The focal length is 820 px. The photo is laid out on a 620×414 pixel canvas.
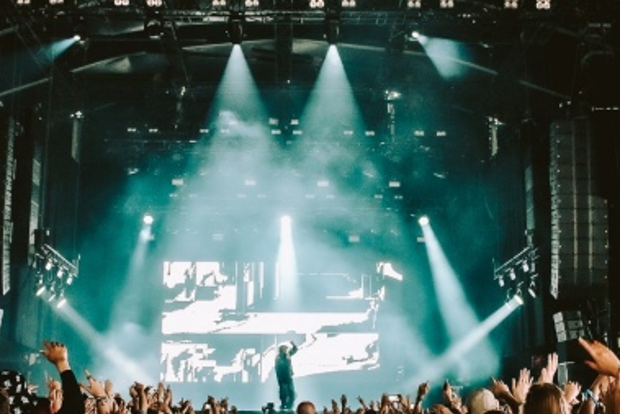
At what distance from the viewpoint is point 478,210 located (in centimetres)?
2006

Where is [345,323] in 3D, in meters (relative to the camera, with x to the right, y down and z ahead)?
(0.89, 2.91, 20.52)

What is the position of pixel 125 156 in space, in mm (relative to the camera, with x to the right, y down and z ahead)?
(-4483, -1218, 19957)

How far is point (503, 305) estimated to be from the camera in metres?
19.7

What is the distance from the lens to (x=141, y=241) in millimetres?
21366

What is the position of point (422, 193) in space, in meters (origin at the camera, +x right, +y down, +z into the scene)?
(2.85, -0.32, 21.00)

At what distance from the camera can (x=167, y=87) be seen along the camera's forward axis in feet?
61.1

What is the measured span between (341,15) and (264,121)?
665 centimetres

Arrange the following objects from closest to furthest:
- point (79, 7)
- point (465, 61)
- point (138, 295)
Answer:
point (79, 7) < point (465, 61) < point (138, 295)

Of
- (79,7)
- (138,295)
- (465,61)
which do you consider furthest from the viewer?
(138,295)

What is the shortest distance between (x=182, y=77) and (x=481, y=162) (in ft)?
24.0

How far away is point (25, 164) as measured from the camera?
572 inches

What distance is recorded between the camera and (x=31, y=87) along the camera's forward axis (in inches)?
723

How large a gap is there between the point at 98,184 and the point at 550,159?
11587 millimetres

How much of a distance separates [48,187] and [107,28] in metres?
3.56

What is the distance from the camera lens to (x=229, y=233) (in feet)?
69.6

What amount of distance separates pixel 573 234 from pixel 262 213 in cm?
982

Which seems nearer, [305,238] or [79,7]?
[79,7]

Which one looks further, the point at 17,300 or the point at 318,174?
the point at 318,174

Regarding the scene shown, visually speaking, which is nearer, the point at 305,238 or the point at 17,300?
the point at 17,300

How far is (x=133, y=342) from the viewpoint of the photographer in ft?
68.3

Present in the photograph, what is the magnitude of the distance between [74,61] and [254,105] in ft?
14.0

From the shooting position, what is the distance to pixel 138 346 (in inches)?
819
